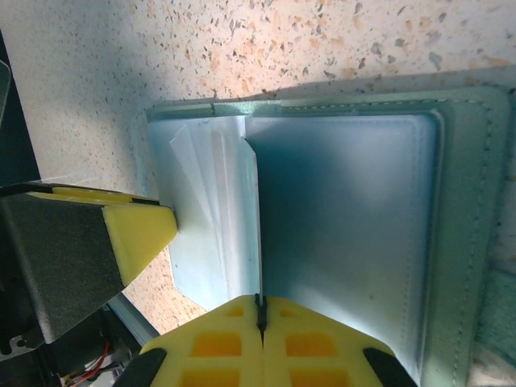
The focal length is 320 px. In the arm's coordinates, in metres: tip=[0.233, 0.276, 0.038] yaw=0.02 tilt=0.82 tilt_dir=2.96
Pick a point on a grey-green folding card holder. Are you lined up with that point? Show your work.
Grey-green folding card holder: pixel (470, 117)
Spot straight below the gripper: (315, 280)
Gap right in the picture: about 0.037 m
Gap up in the picture: about 0.056 m
Picture right, in the arm's axes = (cos(yaw), sin(yaw)) = (cos(0.02), sin(0.02)) = (1.000, 0.020)
Picture up, in the arm's axes = (-sin(yaw), cos(yaw)) = (-0.020, 1.000)
Move = gap right * picture right + gap up * picture up = 0.037 * (1.000, 0.020) + 0.056 * (-0.020, 1.000) = (0.036, 0.057) m
New position = tip + move = (0.233, 0.276) + (0.036, 0.057) = (0.269, 0.333) m
Distance to move = sqrt(0.036^2 + 0.057^2) = 0.067 m
Lined up (within 0.02 m)? 0.067 >= 0.02, so no
